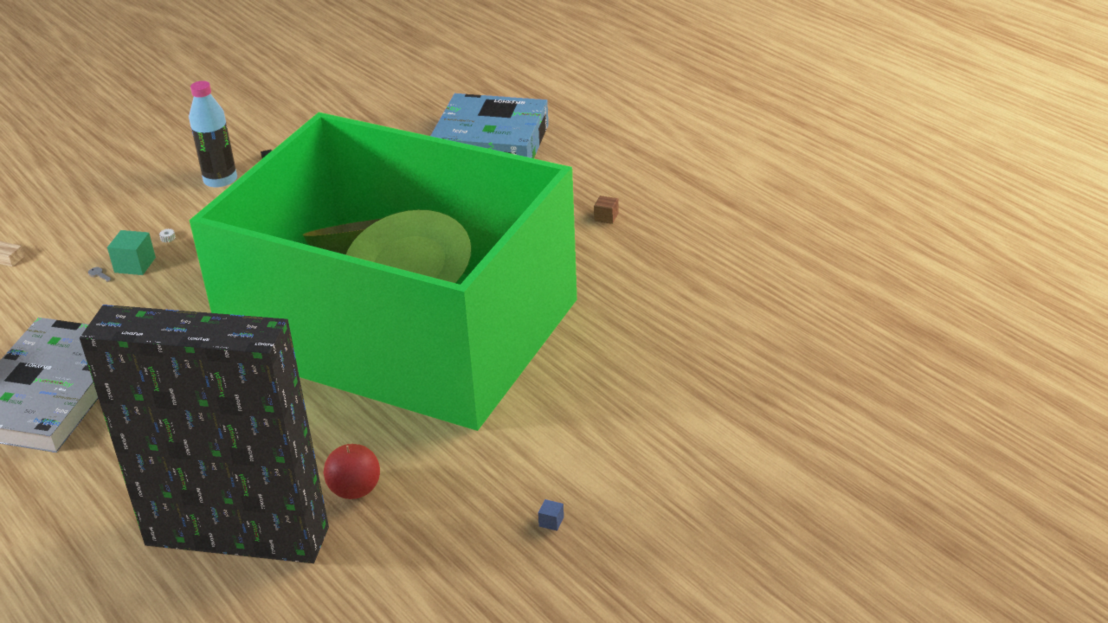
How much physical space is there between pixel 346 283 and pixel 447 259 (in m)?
0.16

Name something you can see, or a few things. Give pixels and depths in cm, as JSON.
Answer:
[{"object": "block", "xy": [550, 515], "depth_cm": 160.6}, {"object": "bottle", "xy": [211, 138], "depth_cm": 219.6}]

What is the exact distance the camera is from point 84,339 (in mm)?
1435

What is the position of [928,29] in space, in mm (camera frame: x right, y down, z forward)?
(699, -526, 2594)

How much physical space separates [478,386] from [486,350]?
47 millimetres

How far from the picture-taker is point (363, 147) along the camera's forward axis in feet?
6.46

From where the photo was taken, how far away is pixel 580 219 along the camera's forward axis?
2.13m

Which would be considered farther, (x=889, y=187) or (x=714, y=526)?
(x=889, y=187)

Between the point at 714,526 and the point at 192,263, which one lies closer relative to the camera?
the point at 714,526

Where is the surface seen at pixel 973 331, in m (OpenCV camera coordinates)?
(0.567, 0.028, 1.879)

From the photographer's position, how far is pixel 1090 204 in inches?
83.12

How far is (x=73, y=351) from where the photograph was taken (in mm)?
1875

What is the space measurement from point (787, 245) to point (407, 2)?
1096 millimetres

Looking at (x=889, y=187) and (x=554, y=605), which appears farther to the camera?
(x=889, y=187)

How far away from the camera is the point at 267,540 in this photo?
1.58m

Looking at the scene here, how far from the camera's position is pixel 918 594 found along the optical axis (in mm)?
1521

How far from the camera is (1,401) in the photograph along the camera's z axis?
1799mm

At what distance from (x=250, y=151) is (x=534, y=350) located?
744mm
